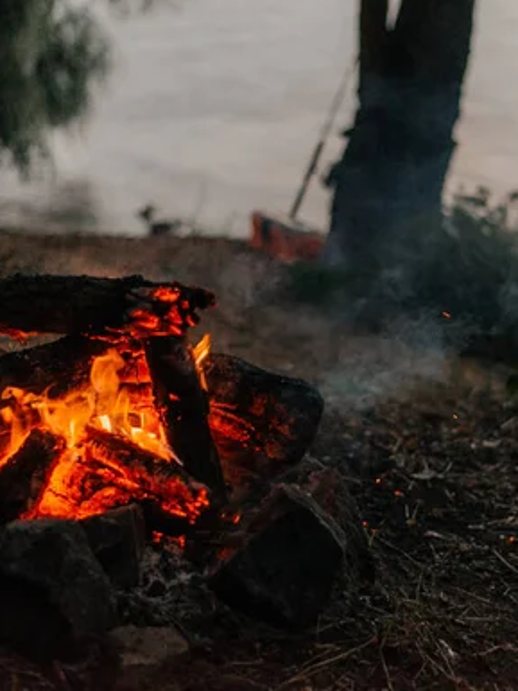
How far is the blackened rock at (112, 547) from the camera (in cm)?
362.5
